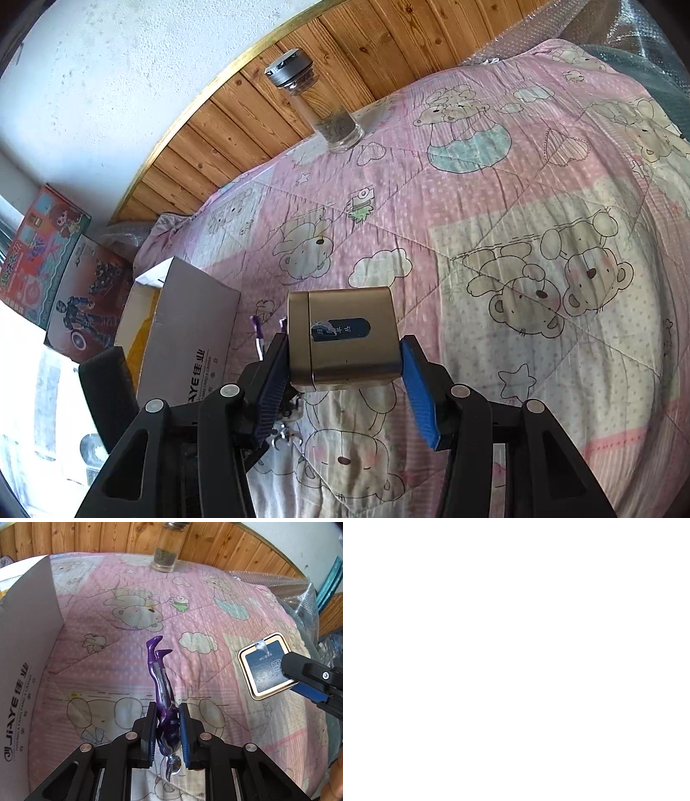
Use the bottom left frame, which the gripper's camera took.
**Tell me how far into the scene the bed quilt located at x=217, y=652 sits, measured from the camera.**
242 mm

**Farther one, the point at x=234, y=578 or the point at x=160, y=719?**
The point at x=234, y=578

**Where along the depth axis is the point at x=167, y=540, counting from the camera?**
285 mm

